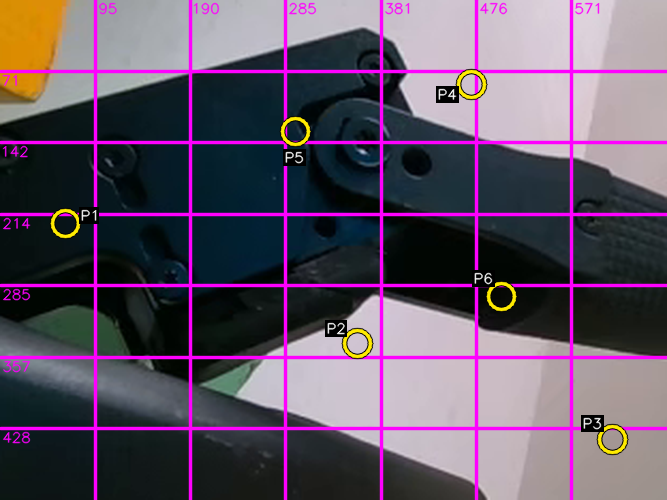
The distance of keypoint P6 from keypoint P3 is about 614 mm.
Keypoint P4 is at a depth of 481 mm.
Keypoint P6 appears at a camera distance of 98 mm.
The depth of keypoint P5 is 89 mm.
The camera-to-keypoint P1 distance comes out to 80 mm.
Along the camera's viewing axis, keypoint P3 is 657 mm out.
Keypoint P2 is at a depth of 377 mm.
